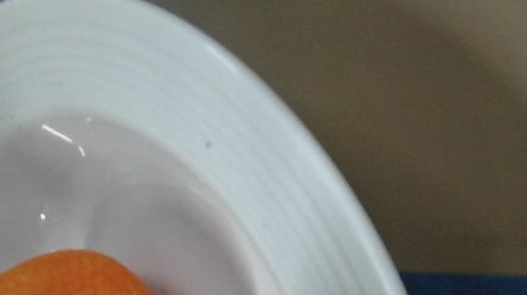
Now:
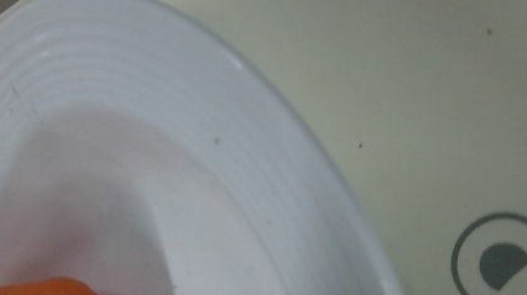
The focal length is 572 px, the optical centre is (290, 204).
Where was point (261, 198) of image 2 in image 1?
moved
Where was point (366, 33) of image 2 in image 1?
out of view
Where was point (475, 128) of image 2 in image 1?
out of view
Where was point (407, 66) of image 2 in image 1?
out of view
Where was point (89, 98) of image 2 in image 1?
moved
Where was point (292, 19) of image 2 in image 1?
out of view
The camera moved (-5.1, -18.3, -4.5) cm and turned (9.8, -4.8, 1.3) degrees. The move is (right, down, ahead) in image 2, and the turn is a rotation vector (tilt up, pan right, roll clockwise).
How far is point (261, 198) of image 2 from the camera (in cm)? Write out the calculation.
In image 1: it moved, so can't triangulate
Depth ≈ 11.2 cm
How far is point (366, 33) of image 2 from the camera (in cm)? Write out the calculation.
In image 1: out of view, so can't triangulate
Depth ≈ 19.7 cm
